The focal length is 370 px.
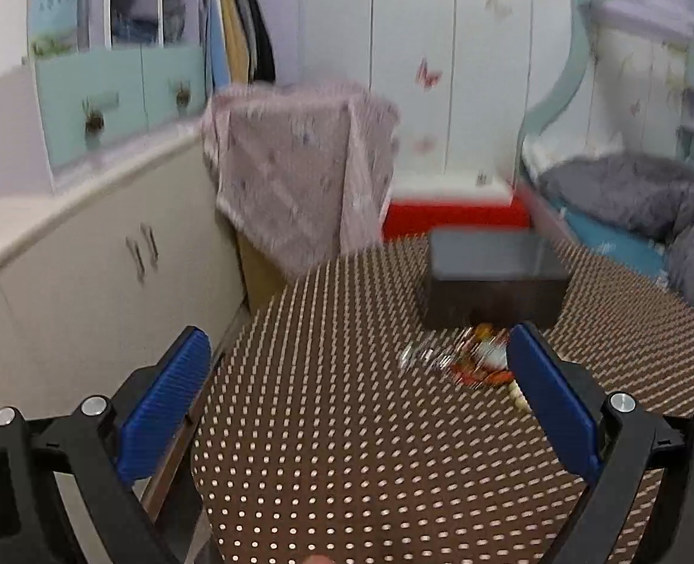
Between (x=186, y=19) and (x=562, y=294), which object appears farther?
(x=186, y=19)

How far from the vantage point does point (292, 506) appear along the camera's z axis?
0.698 ft

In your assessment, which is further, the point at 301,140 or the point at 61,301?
the point at 301,140

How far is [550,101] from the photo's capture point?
58.08 inches

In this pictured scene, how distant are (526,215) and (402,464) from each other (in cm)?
153.5

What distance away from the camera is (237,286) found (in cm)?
135.9

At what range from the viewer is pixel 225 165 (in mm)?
1080

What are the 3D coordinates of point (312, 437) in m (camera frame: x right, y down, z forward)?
(-0.027, 0.119, 0.263)

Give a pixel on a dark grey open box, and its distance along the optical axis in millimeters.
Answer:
(495, 282), 323 millimeters

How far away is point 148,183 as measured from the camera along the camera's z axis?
2.528 ft

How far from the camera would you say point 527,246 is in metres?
0.36

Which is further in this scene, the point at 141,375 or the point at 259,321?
the point at 259,321

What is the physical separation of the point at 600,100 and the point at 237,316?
2044 millimetres

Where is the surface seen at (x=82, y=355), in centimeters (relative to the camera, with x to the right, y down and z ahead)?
(-51.6, 16.7, 58.3)

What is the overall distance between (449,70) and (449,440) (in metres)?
1.71

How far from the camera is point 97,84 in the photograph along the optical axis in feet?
2.03

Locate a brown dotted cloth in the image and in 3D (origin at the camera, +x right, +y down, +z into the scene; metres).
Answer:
[386, 452], at (0.028, 0.126, 0.250)

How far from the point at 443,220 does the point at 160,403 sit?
1.57m

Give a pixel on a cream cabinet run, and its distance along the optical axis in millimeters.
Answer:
(57, 285), 514 millimeters

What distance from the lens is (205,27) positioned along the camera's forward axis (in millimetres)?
999
